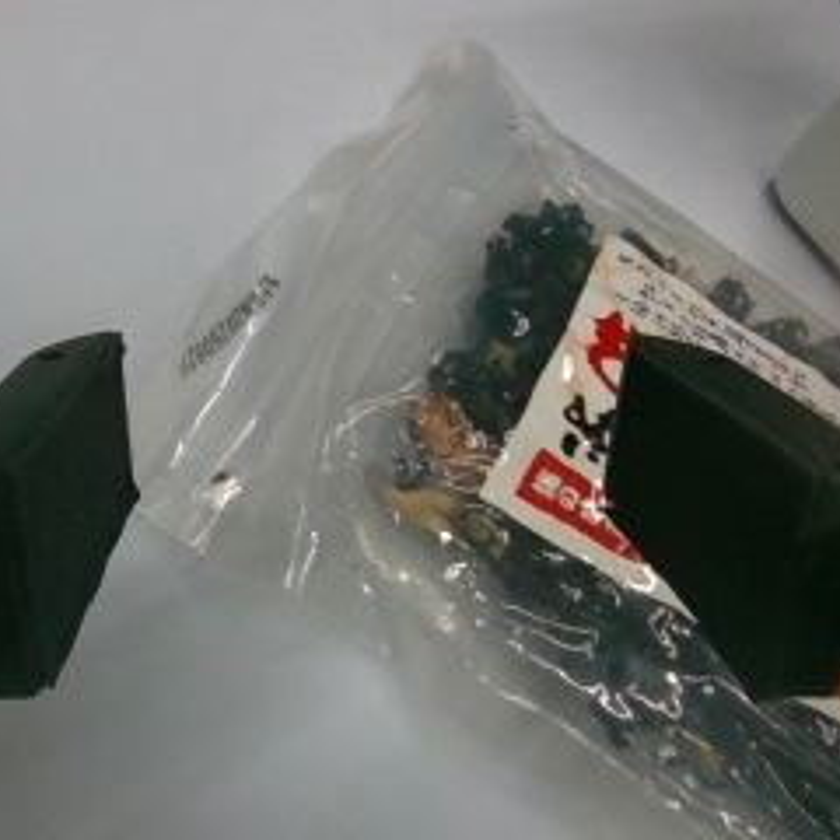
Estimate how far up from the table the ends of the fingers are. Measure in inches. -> 2.3 in
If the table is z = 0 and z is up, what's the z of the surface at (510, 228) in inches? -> 0.7 in
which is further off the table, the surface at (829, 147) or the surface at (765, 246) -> the surface at (829, 147)
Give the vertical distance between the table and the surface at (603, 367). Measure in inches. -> 0.9 in
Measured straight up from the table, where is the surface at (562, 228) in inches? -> 0.7 in
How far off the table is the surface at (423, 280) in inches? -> 0.6 in
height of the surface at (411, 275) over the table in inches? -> 0.6 in
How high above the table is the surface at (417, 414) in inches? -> 0.6 in
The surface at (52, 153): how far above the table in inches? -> 0.0 in
